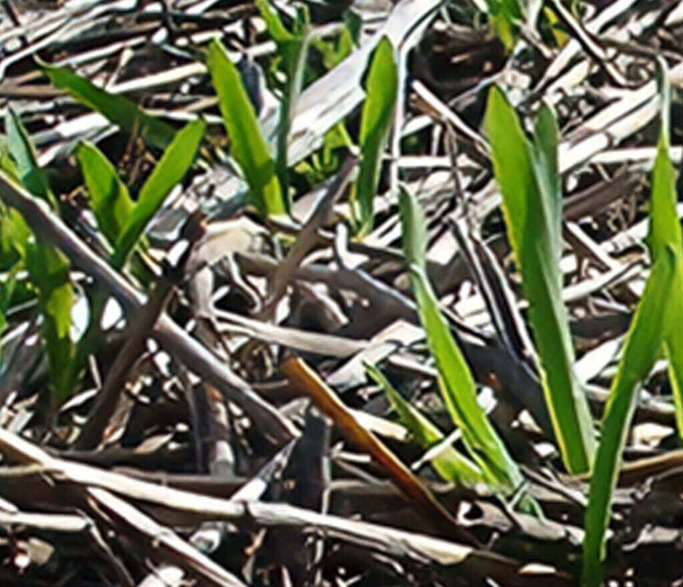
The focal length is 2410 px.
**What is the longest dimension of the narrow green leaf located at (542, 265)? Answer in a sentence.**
The span of the narrow green leaf located at (542, 265) along its longest direction is 87 millimeters.

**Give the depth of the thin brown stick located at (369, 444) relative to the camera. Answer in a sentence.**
The camera is separated from the thin brown stick located at (369, 444) by 537 millimeters.

